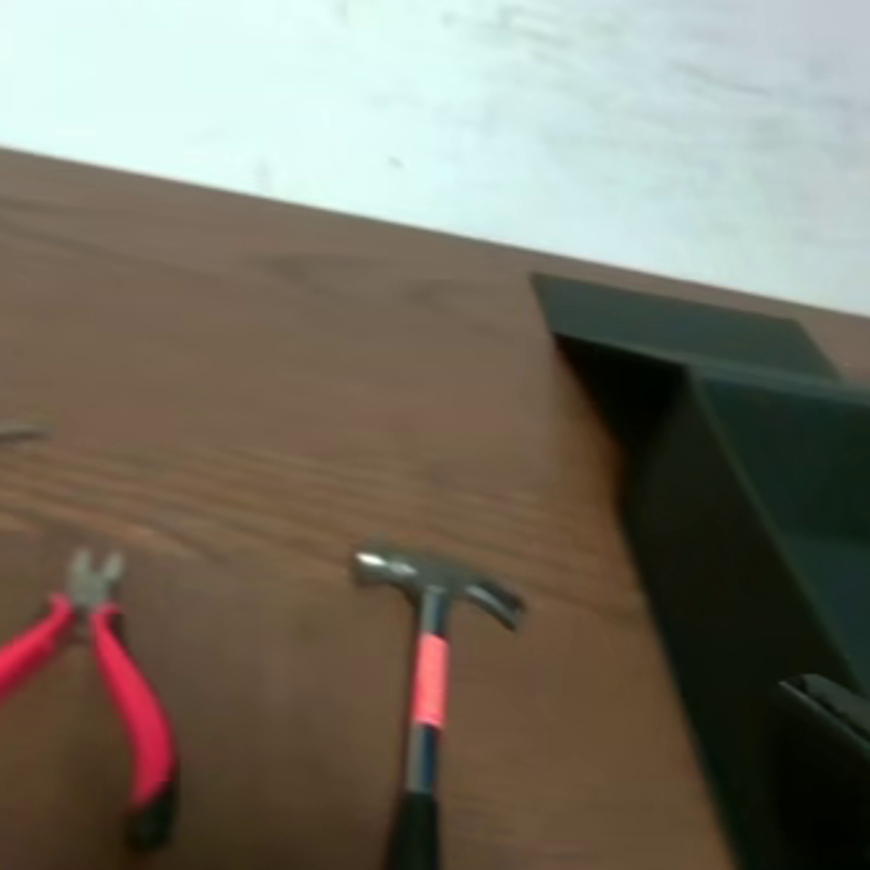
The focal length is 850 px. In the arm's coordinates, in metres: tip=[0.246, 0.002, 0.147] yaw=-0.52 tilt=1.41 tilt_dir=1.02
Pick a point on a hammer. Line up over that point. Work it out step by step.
Hammer: pixel (437, 581)
Going straight down, the gripper lands: below the picture
Error right in the picture ≈ 0.061 m
Error up in the picture ≈ 0.170 m
Picture right, in the arm's axes = (cos(yaw), sin(yaw)) = (cos(-0.52), sin(-0.52)) = (0.868, -0.497)
Picture up, in the arm's axes = (-sin(yaw), cos(yaw)) = (0.497, 0.868)
Move = error right · picture right + error up · picture up = 0.061 · (0.868, -0.497) + 0.170 · (0.497, 0.868) = (0.137, 0.117) m
Target = tip + move = (0.246, 0.002) + (0.137, 0.117) = (0.383, 0.119) m
Distance to move = √(0.137² + 0.117²) = 0.180 m
Lined up already (within 0.02 m)? 0.180 ≥ 0.02, so no
